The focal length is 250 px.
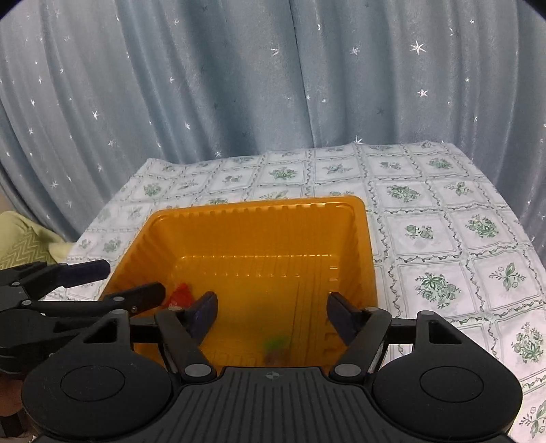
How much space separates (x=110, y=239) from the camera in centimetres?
42.4

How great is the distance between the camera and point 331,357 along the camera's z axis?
0.681ft

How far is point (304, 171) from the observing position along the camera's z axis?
451 millimetres

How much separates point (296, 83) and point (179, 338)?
20.15 inches

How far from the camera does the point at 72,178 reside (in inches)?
28.94

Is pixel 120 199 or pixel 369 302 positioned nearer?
pixel 369 302

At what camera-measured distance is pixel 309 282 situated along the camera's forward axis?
0.274 meters

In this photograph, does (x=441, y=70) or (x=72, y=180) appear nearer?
(x=441, y=70)

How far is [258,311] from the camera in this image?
26.1cm

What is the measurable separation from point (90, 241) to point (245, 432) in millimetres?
550

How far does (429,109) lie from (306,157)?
301 mm

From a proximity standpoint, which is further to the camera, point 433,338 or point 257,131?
point 257,131

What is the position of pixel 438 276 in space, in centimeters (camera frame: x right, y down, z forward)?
(18.3, 4.6, 23.7)

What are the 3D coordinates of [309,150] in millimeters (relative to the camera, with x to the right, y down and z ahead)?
(79, -182, 521)

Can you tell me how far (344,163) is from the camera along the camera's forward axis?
0.448 m

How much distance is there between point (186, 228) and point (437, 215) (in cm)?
34.2

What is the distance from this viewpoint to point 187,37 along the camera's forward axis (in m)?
0.415

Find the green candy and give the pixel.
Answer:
(278, 348)
